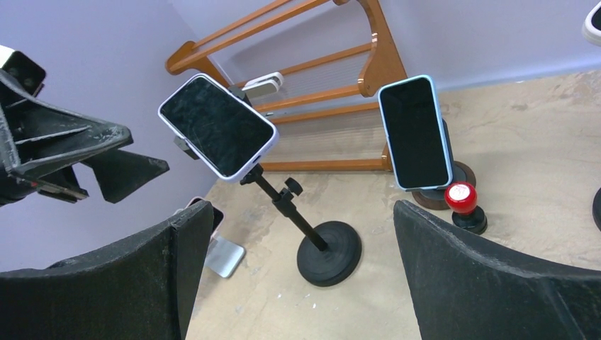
Pick the one closer to the gripper's fingertips: the red knob at pixel 460,194 or the phone at pixel 226,131?
the phone
Answer up or down. In the frame, which way is the stand at pixel 328,255 from the phone at pixel 226,131?
down
Would the gripper's fingertips be short of the stand at pixel 328,255 after a 20 cm push forward?
no
What horizontal direction, left or right, takes the stand at pixel 328,255 to the red knob at pixel 460,194 in this picture?
right
